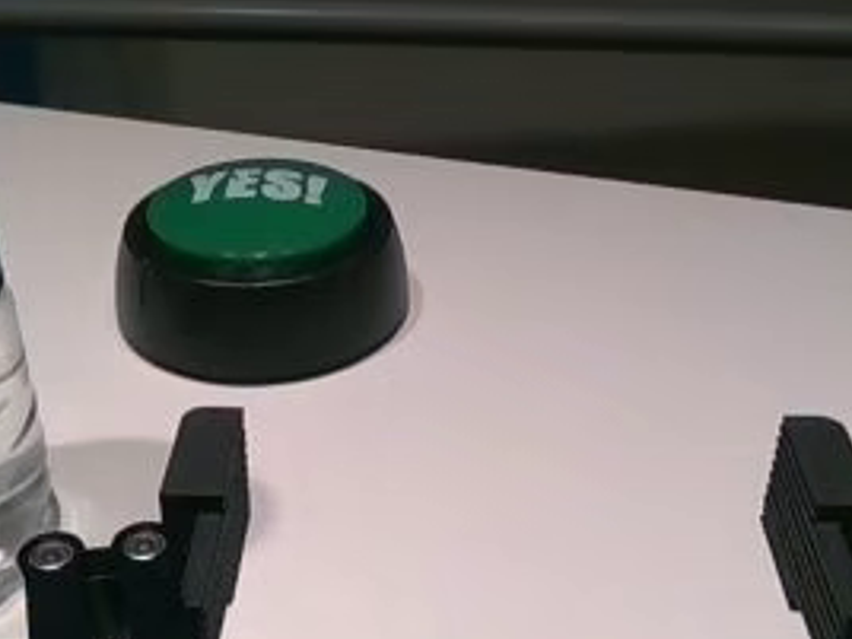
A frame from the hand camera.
Question: I need the width of the black-and-green button near (262, 271). (Unit: cm)
Answer: about 8 cm

Question: The black-and-green button near (262, 271) is how far from the camera? (Unit: cm)
Answer: about 34 cm

